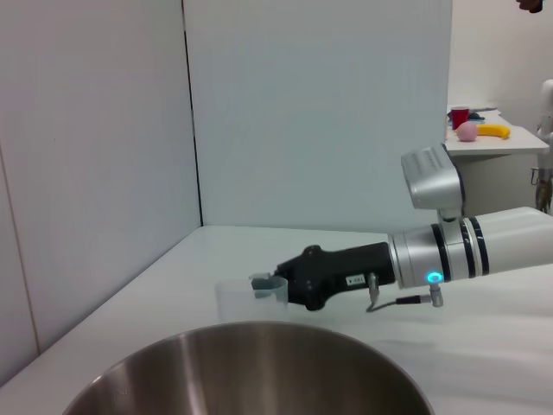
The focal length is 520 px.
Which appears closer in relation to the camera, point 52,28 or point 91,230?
point 52,28

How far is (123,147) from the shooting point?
0.68 metres

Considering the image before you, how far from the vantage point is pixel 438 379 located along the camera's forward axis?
47.5cm

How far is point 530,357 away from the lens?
50.0 centimetres

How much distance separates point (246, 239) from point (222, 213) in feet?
0.28

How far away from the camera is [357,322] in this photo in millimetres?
576

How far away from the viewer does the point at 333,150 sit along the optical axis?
0.82 meters

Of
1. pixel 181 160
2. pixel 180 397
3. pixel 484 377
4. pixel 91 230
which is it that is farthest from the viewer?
pixel 181 160

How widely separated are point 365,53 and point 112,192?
409 millimetres

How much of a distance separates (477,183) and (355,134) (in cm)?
137.8

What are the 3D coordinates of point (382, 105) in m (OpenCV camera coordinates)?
(0.166, -0.155, 0.787)

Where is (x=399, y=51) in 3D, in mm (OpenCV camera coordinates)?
(184, -227, 759)

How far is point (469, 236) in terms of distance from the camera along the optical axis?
0.47m

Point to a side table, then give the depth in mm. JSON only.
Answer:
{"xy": [488, 138], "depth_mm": 1734}

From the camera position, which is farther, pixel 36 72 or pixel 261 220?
pixel 261 220

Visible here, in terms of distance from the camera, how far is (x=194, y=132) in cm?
86.9

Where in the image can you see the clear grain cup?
(242,301)

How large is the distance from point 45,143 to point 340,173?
44.7 cm

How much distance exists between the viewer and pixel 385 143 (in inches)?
31.60
